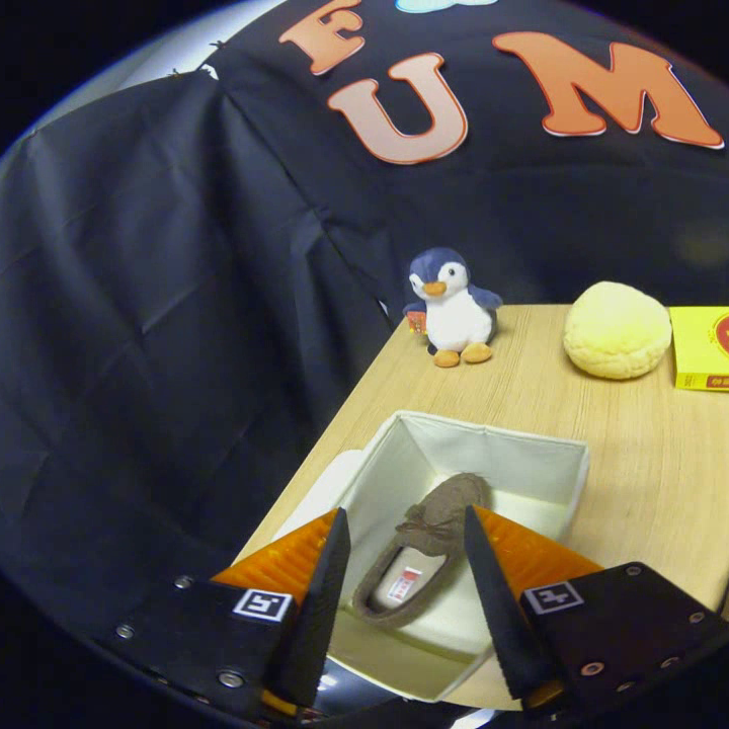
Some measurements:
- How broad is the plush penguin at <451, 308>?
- 15.4 centimeters
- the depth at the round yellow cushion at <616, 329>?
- 37.1 centimeters
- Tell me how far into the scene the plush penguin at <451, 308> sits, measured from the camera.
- 53.0 centimeters
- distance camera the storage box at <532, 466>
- 27.6 centimeters
